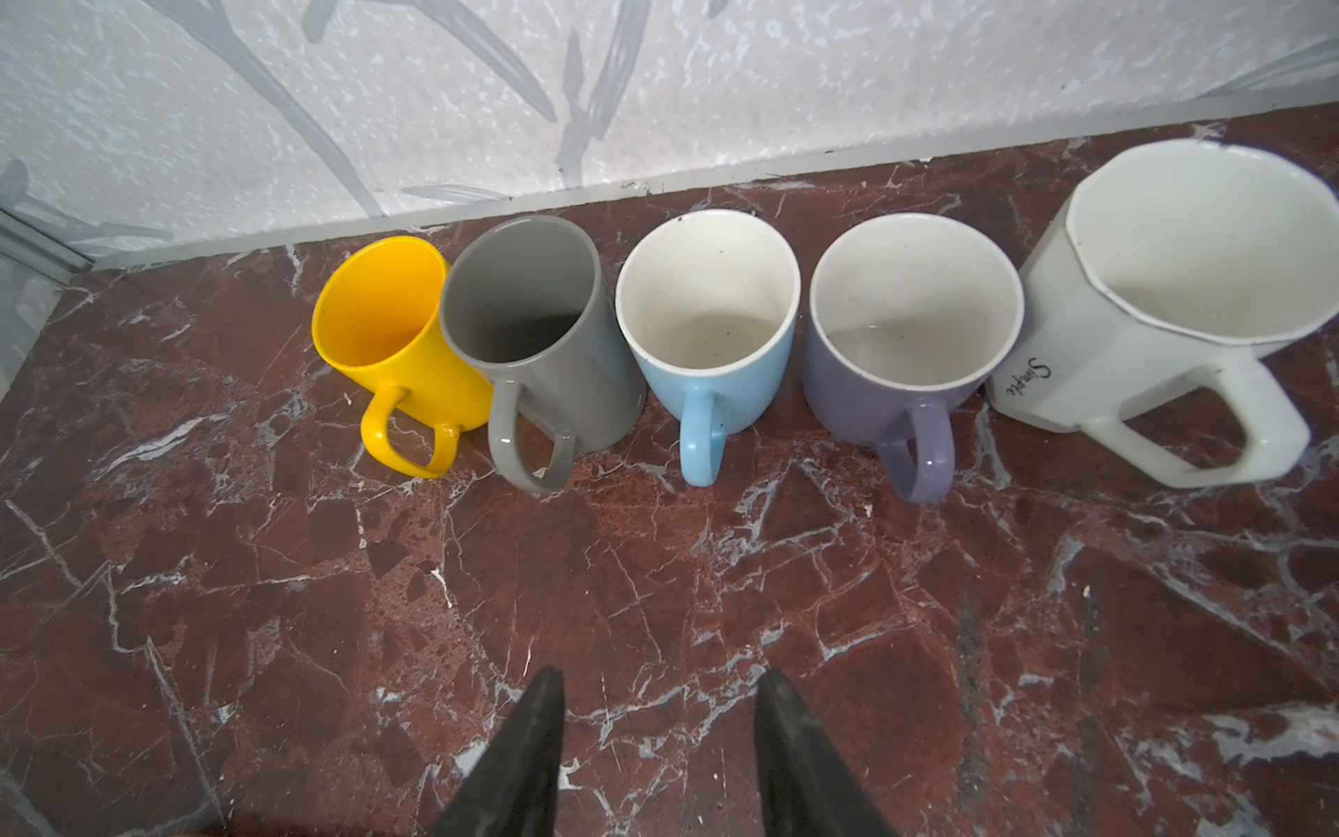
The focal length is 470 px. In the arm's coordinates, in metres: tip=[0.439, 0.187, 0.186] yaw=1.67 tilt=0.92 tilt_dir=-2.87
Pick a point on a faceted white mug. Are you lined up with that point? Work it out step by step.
Faceted white mug: at (1160, 290)
Going straight down, the gripper lands at: (719, 666)
Gap right in the image ~ 0.216 m
Gap up in the image ~ 0.146 m
Image right, in the arm's axes = (cos(yaw), sin(yaw)) = (cos(1.67), sin(1.67)) = (-0.099, 0.995)
Image up, in the arm's axes = (-sin(yaw), cos(yaw)) = (-0.995, -0.099)
Move = gap right * image right + gap up * image up = 0.216 * (-0.099, 0.995) + 0.146 * (-0.995, -0.099) = (-0.167, 0.200) m
New position = tip + move = (0.439, 0.187) + (-0.167, 0.200) = (0.272, 0.387) m
Distance to move = sqrt((-0.167)**2 + 0.200**2) = 0.261 m
Lined up (within 0.02 m)? 0.261 >= 0.02, so no
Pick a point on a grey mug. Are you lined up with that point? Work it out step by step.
Grey mug: at (535, 319)
Going straight down, the gripper lands at: (719, 666)
Gap right in the image ~ -0.088 m
Gap up in the image ~ 0.172 m
Image right, in the arm's axes = (cos(yaw), sin(yaw)) = (cos(1.67), sin(1.67)) = (-0.099, 0.995)
Image up, in the arm's axes = (-sin(yaw), cos(yaw)) = (-0.995, -0.099)
Move = gap right * image right + gap up * image up = -0.088 * (-0.099, 0.995) + 0.172 * (-0.995, -0.099) = (-0.162, -0.105) m
New position = tip + move = (0.439, 0.187) + (-0.162, -0.105) = (0.277, 0.082) m
Distance to move = sqrt((-0.162)**2 + (-0.105)**2) = 0.193 m
Lined up (within 0.02 m)? 0.193 >= 0.02, so no
